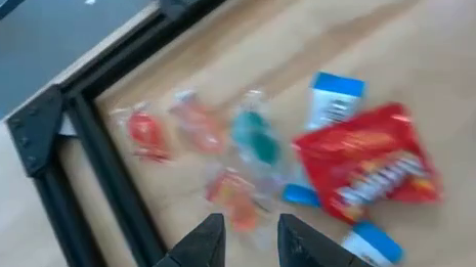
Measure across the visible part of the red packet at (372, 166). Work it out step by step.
Real size ≈ 7.3 cm
Edges: (315, 188), (421, 148)
Size in the image = √((421 - 315)² + (188 - 148)²) = 113 px
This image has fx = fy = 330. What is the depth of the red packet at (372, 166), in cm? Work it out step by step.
Depth = focal length × real size / size in the image = 330 × 7.3 / 113 = 21.3 cm
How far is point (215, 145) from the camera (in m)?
0.267
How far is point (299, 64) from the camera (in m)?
0.257
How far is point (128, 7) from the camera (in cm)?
139.4
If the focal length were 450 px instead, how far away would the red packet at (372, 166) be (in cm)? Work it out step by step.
Depth = focal length × real size / size in the image = 450 × 7.3 / 113 = 29.1 cm
